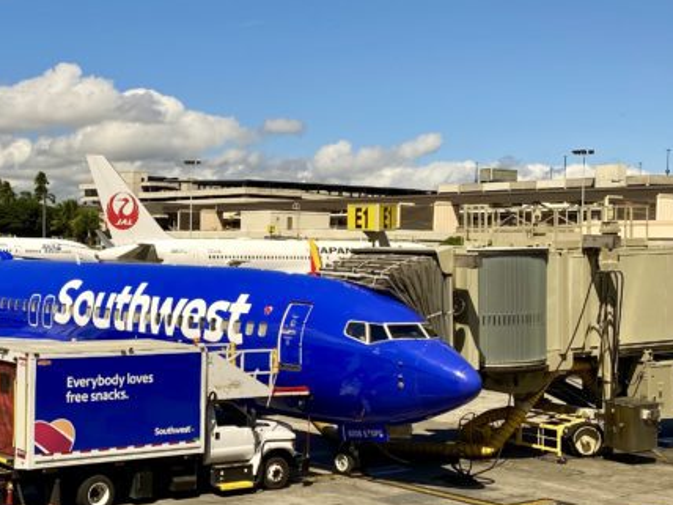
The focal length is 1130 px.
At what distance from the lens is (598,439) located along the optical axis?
3459cm

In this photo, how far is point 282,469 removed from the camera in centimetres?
2775

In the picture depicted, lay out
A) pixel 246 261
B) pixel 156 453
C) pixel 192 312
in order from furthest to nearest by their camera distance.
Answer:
1. pixel 246 261
2. pixel 192 312
3. pixel 156 453

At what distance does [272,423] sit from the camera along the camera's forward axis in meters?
28.5

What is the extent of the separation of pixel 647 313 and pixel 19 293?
20.0 meters

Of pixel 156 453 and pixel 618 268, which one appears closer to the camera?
pixel 156 453

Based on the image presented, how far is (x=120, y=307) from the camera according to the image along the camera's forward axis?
33029 mm

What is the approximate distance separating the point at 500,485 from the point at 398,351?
509cm

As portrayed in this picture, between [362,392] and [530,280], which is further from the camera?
[530,280]

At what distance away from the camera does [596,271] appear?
34350 mm

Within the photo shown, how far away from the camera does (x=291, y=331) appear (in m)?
28.3

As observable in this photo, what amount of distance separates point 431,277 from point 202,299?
6.23 metres

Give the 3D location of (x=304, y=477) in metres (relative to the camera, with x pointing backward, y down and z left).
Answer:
(-28.84, 5.74, 0.83)

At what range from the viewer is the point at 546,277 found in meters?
33.2

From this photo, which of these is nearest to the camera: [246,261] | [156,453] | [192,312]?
[156,453]

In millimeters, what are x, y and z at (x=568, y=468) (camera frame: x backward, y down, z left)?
(-32647, 6033, -6378)

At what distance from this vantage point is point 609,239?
34.1 meters

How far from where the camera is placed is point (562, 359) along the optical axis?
1325 inches

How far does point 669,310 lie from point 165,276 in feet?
50.2

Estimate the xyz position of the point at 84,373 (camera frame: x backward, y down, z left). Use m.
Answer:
(-23.55, 2.58, 5.36)

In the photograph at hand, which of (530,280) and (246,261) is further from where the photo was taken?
(246,261)

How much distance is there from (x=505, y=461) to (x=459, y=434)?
6.13 ft

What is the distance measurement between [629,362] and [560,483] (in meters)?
7.00
